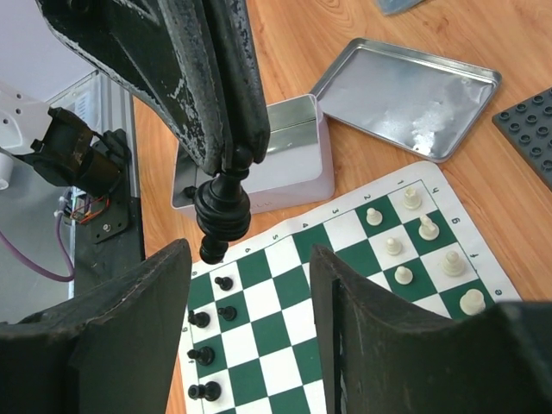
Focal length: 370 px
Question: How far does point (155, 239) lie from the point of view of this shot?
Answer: 20 in.

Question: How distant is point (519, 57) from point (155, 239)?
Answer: 19 in.

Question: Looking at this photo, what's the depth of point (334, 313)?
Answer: 4 in.

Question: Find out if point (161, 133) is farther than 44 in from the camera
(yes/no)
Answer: No.

